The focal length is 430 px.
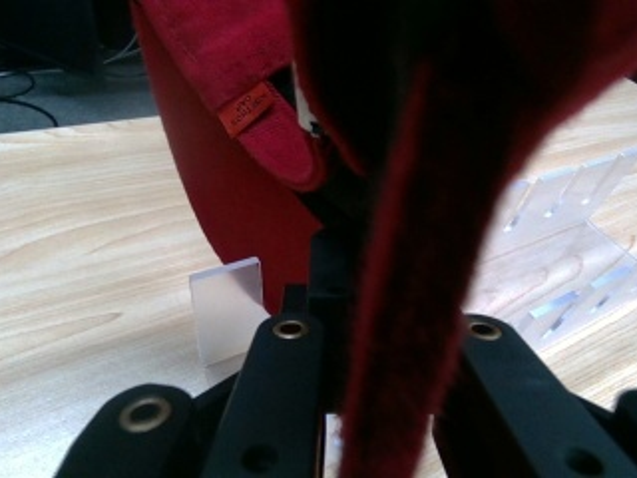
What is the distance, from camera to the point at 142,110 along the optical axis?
1.518m

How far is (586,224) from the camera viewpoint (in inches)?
12.39

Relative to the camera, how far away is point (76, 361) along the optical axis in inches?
7.74

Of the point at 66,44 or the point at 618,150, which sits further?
the point at 66,44

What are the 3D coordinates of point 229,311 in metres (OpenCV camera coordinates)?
(-0.037, 0.031, 0.181)

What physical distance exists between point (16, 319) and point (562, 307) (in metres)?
0.249

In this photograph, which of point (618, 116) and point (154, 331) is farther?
point (618, 116)

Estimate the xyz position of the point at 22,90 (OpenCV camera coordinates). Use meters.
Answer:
(-1.042, -0.523, 1.508)

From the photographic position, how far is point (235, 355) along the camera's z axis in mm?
209

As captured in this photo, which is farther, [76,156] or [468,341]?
[76,156]

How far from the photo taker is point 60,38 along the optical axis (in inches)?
51.23

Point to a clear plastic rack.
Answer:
(582, 247)

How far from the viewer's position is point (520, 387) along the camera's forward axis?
0.197ft

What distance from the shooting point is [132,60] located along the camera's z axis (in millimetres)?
1741

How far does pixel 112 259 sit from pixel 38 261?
37 millimetres

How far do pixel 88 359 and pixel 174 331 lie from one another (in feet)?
0.129

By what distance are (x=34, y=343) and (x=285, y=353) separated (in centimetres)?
18.5

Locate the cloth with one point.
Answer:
[454, 200]

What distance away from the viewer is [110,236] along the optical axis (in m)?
0.250
